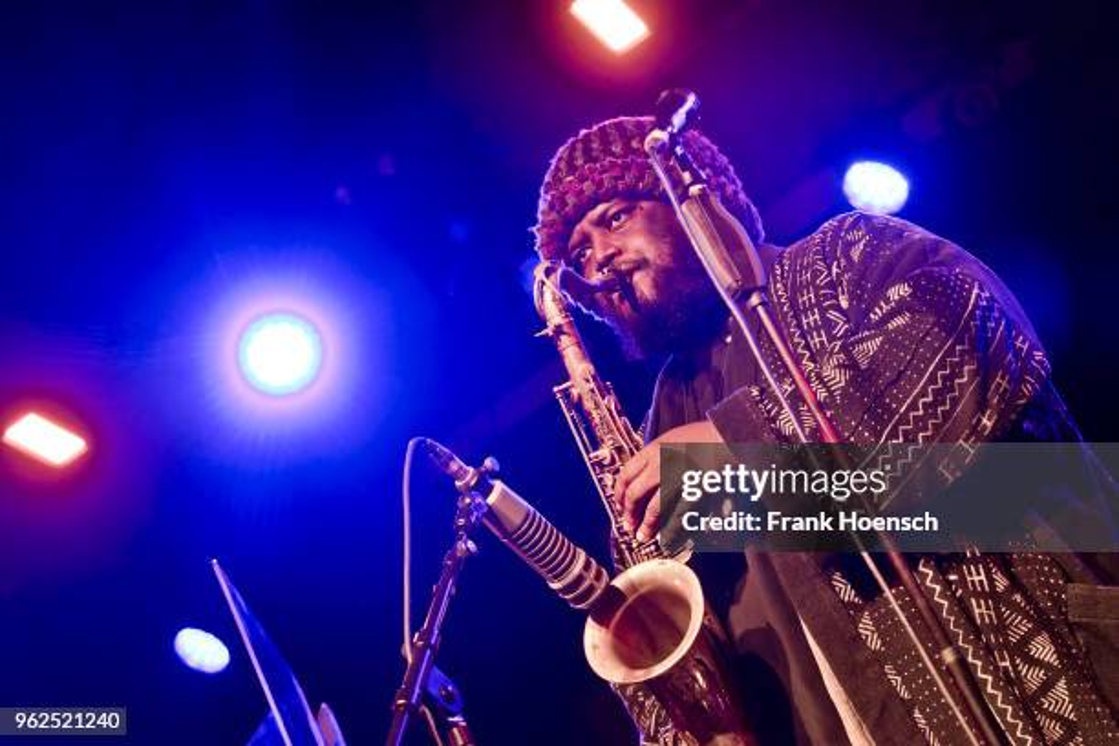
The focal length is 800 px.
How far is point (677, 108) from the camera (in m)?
2.17
